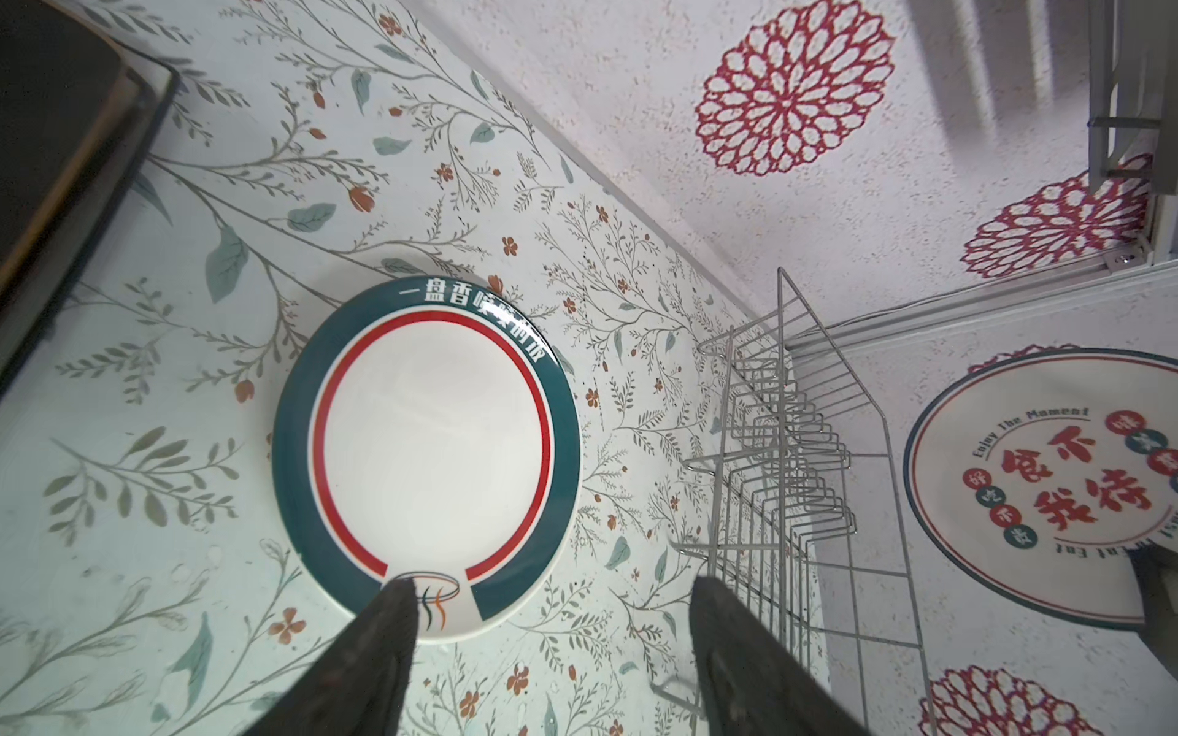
the green-rimmed plate near (433, 445) width estimate	19.5 cm
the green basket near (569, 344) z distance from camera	No green basket visible
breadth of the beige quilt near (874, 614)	Not in view
